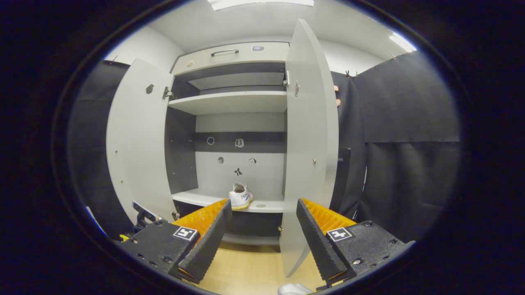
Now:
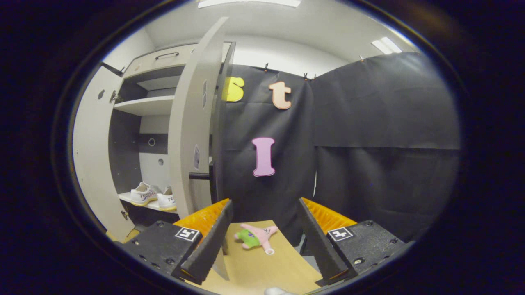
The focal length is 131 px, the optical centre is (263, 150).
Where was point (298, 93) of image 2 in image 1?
[345, 91]
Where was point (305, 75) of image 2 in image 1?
[347, 73]
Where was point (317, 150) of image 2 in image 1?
[367, 147]
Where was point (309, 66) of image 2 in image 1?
[346, 64]
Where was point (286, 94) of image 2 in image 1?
[335, 92]
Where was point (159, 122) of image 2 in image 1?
[217, 121]
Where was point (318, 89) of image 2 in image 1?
[363, 87]
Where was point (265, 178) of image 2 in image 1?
hidden
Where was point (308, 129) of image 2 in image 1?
[359, 126]
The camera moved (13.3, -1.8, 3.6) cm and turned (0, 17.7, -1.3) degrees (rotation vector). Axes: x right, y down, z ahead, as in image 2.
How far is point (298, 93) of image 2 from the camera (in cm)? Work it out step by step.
In image 1: (345, 91)
Lens distortion: too large to triangulate
Estimated depth ≈ 101.7 cm
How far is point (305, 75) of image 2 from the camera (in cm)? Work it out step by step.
In image 1: (347, 73)
Lens distortion: too large to triangulate
Estimated depth ≈ 103.0 cm
